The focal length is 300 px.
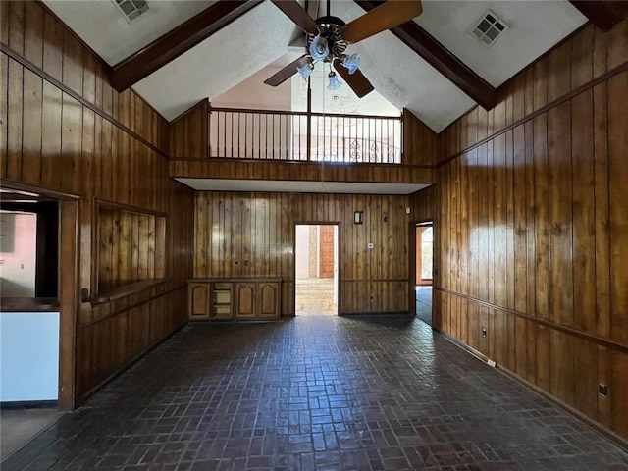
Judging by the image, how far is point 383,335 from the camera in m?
4.94

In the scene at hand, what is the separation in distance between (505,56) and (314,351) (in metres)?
4.29

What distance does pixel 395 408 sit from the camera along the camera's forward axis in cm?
275

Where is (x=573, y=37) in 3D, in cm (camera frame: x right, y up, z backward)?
(235, 179, -268)

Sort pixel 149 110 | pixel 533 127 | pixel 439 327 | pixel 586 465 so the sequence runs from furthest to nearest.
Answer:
pixel 439 327 > pixel 149 110 > pixel 533 127 > pixel 586 465

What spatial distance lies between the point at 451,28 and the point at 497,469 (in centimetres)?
415

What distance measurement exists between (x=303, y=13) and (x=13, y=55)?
2069 mm

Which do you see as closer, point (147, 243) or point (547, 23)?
point (547, 23)

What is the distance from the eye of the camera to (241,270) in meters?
6.06

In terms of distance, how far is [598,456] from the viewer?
7.07 ft

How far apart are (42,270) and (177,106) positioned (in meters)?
2.87

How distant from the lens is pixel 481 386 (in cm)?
320

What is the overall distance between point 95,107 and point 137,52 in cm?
79

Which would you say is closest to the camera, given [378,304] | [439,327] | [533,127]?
[533,127]

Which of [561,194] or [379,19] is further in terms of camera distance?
[561,194]

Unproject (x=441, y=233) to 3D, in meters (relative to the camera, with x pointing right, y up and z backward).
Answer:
(2.21, 0.04, -5.14)

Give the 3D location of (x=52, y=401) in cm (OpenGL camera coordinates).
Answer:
(-240, -153, -271)

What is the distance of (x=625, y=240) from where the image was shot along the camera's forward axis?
7.32 ft

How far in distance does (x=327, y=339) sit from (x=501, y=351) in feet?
7.80

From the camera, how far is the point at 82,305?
9.25ft

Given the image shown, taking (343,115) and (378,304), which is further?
(378,304)

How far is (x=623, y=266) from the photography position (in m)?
2.25

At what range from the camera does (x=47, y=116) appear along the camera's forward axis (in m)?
2.36
